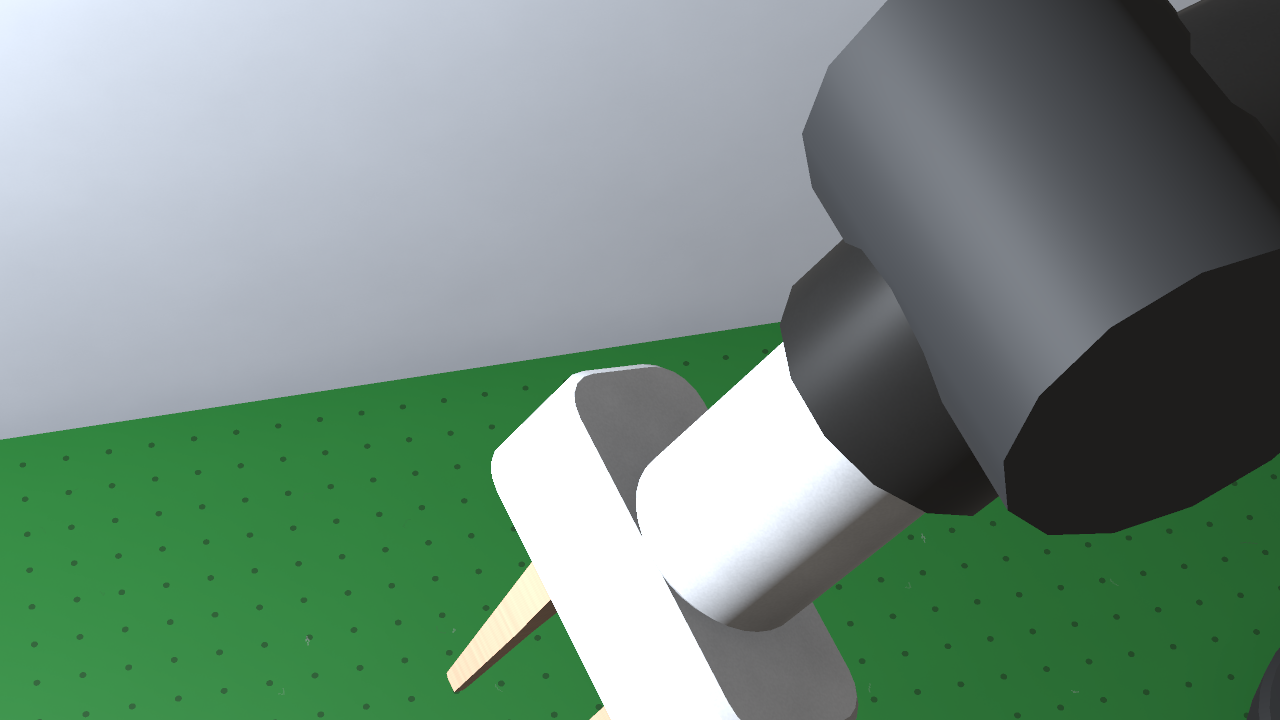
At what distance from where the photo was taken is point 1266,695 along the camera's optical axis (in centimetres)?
106.4

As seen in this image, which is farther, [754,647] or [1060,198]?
[754,647]

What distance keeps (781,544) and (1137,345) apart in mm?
136

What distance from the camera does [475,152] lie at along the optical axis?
108.6 centimetres

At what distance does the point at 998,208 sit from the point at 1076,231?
0.02 meters

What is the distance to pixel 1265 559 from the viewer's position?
1.15 m

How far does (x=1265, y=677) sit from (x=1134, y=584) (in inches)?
3.50

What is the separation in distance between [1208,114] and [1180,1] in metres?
0.60

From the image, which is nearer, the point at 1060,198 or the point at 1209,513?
the point at 1060,198

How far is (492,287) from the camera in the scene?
1.16 meters

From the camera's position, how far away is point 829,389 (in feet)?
1.90

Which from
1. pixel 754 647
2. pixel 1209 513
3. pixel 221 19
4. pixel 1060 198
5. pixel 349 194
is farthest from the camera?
pixel 1209 513

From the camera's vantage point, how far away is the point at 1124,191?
51.3 centimetres

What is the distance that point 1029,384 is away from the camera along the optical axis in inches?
20.16

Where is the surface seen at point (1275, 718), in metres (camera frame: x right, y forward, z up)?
(0.285, 1.055, -0.161)

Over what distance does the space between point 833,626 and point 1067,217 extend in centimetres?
62.5

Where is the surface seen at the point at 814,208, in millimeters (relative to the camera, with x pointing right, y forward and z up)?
(87, 1169, 75)

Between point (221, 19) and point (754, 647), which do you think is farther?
point (221, 19)

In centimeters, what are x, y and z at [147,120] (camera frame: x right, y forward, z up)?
(-21.5, 102.7, 10.5)

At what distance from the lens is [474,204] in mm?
1114

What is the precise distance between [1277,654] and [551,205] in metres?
0.40

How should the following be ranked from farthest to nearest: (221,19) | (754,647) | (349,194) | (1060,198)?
(349,194) → (221,19) → (754,647) → (1060,198)

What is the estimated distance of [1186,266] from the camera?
499 millimetres
